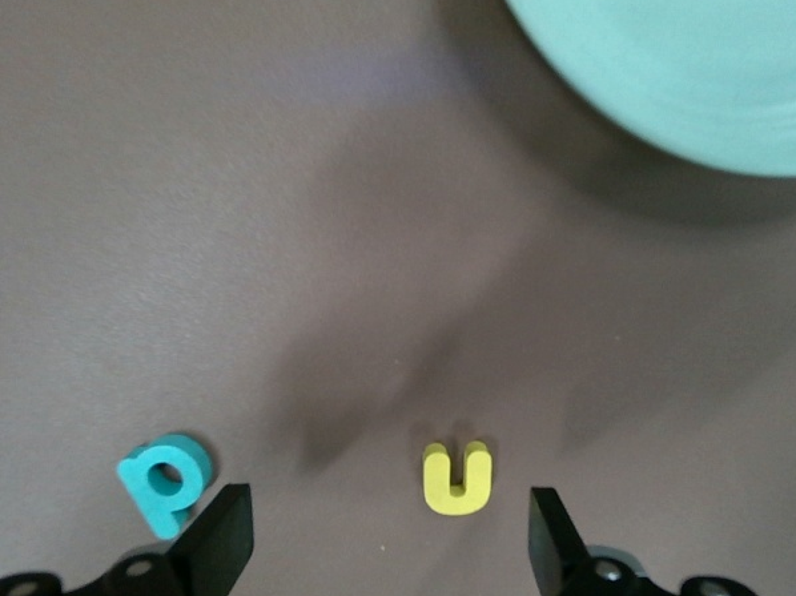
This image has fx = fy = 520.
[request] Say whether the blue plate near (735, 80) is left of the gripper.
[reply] no
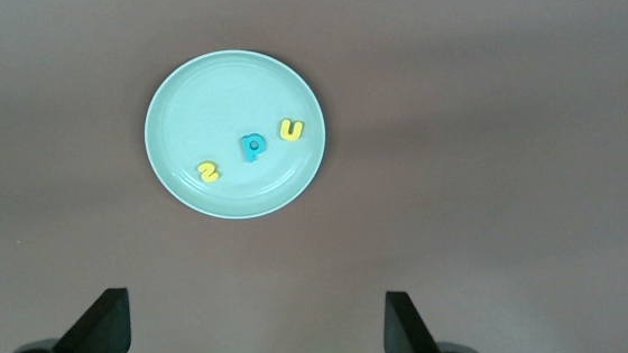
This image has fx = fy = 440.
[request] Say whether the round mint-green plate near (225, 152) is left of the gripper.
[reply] yes
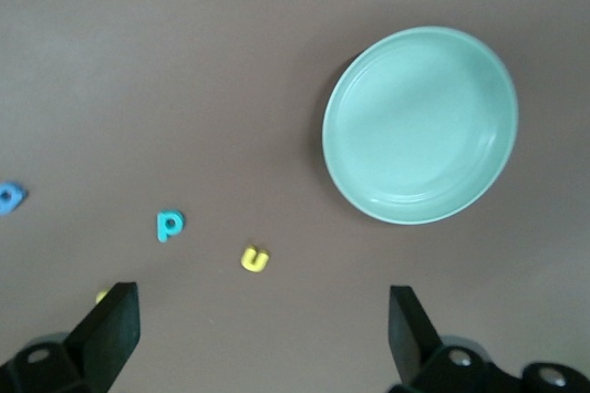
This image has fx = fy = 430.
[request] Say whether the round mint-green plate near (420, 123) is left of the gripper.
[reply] no
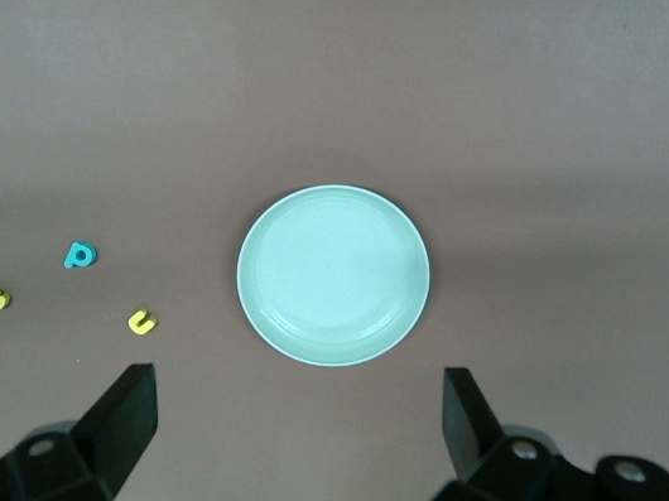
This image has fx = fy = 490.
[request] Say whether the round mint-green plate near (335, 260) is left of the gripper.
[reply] no
